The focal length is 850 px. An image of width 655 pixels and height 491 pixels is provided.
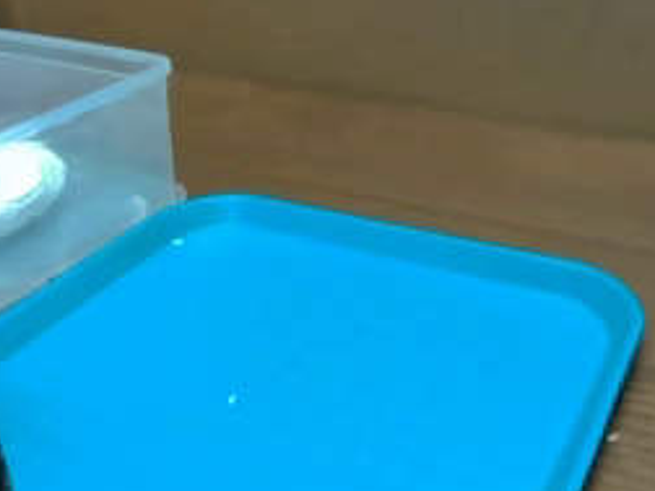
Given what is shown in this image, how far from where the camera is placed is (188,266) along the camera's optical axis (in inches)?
20.03

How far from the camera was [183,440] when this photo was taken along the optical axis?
38.2 centimetres

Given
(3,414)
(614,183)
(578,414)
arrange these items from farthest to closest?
(614,183) → (3,414) → (578,414)

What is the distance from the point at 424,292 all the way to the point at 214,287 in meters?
0.119

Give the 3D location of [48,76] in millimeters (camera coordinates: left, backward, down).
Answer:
(194, -602, -119)

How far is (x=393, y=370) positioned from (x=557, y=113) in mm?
322

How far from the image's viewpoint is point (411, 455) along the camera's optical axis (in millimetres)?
358

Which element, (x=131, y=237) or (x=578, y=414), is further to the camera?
(x=131, y=237)

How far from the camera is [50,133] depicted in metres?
0.460

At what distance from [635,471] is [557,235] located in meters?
0.193

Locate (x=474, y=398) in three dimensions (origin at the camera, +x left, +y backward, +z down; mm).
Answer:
(-67, -382, 68)

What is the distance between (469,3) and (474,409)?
37.4 cm

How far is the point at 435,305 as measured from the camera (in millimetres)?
447

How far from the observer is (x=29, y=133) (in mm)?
446

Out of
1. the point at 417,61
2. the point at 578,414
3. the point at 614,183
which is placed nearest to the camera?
the point at 578,414

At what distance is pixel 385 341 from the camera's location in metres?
0.425

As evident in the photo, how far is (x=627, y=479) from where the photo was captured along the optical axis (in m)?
0.337

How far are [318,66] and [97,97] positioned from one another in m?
0.316

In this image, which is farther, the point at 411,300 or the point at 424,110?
the point at 424,110

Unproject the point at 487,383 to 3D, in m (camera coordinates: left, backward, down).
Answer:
(-0.074, -0.390, 0.063)

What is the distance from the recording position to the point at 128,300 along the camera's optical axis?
1.592ft

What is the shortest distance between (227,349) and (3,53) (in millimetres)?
322

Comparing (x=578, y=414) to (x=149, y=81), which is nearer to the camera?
(x=578, y=414)
